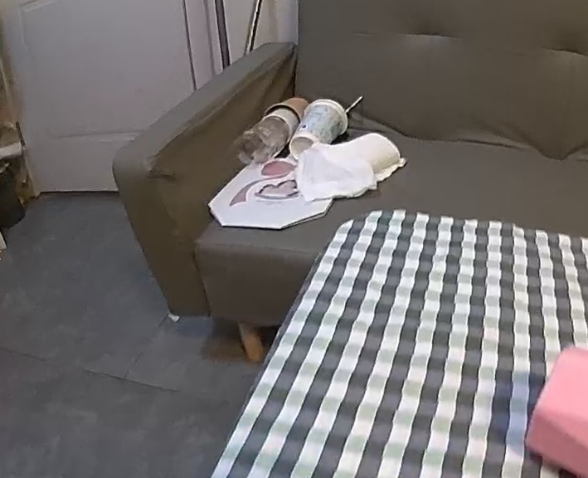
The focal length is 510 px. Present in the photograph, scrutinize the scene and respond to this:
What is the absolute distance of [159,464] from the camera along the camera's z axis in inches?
31.98

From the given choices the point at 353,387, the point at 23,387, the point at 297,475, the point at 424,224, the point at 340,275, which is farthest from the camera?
the point at 23,387

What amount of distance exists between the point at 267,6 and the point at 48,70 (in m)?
0.81

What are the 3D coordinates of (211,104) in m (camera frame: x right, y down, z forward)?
(-0.153, -0.246, 0.906)

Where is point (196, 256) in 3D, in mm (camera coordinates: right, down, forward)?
(-162, 26, 840)

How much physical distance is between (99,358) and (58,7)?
3.606 feet

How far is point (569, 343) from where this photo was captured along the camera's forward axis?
0.26 m

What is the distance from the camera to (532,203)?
2.628 ft

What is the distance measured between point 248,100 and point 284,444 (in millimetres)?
860

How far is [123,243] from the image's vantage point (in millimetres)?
1422

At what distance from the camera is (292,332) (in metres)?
0.29

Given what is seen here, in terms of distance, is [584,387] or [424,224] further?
[424,224]

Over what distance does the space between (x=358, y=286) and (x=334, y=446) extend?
0.12m

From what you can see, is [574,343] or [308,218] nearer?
[574,343]

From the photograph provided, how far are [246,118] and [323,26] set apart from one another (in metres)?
0.28

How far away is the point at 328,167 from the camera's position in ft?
2.86

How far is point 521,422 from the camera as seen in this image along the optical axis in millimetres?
221

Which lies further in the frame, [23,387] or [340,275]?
[23,387]

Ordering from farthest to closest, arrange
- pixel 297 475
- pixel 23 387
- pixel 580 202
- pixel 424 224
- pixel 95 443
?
pixel 23 387 > pixel 95 443 > pixel 580 202 > pixel 424 224 > pixel 297 475

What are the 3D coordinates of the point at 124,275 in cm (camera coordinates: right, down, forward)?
(-44.6, 7.8, 129.5)

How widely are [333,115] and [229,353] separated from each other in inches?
20.18

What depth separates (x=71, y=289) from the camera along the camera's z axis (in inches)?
50.60

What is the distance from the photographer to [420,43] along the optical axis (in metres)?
1.00
